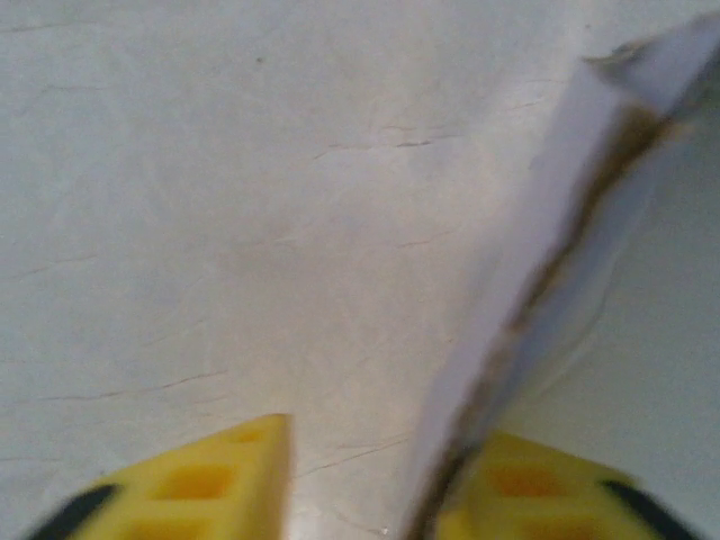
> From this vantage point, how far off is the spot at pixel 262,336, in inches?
Looks like 4.6 in.
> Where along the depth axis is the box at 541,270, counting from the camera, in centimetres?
Roughly 12.1 cm.
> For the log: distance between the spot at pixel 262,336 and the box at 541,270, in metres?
~0.077 m
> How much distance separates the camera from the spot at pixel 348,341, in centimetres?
About 11.9 cm from the camera.
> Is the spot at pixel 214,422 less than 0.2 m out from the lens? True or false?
true
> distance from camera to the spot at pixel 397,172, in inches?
Roughly 4.7 in.
